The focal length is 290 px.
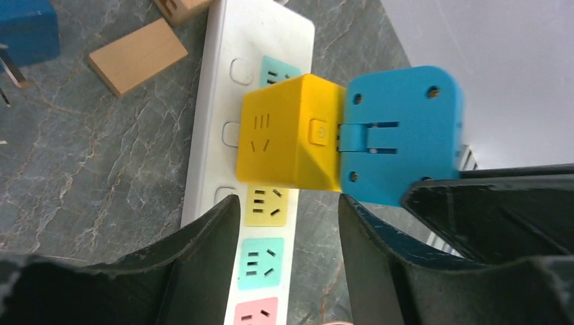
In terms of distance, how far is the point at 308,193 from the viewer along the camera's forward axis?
26.7 centimetres

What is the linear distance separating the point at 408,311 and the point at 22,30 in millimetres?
164

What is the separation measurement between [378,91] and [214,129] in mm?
98

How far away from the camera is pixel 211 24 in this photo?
0.618 ft

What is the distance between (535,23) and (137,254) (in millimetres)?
413

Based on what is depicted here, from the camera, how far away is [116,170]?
17.5 centimetres

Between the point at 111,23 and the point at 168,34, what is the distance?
0.033 meters

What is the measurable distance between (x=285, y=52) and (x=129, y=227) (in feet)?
0.517

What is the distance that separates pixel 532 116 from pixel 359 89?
1.201 feet

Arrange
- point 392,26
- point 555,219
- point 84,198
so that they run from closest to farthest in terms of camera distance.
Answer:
point 555,219
point 84,198
point 392,26

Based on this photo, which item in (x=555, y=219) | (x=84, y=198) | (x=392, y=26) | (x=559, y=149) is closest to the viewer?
(x=555, y=219)

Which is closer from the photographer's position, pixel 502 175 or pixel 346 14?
pixel 502 175

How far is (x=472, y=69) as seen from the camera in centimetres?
37.7

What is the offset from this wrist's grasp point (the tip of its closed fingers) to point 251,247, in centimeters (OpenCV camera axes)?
(-2.5, 3.7, 4.6)

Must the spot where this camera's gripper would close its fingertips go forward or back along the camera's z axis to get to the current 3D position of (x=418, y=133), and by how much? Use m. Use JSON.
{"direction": "back", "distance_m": 0.019}

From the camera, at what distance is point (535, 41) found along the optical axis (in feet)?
1.044

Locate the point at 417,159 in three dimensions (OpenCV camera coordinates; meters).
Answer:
(0.056, -0.002, 0.130)

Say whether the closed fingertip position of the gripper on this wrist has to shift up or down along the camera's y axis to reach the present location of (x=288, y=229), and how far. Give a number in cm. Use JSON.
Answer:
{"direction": "down", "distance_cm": 3.0}

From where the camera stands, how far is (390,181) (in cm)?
13.6

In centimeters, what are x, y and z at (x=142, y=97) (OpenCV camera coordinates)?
(-9.4, -4.2, 18.4)

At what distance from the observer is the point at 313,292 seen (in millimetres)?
269

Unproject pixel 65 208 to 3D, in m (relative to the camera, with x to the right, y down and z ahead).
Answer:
(-0.124, 0.025, 0.159)

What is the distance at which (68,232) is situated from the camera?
0.160 metres

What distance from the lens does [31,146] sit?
15.1cm

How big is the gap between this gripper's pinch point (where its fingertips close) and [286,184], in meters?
0.009

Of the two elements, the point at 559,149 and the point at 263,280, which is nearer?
the point at 263,280
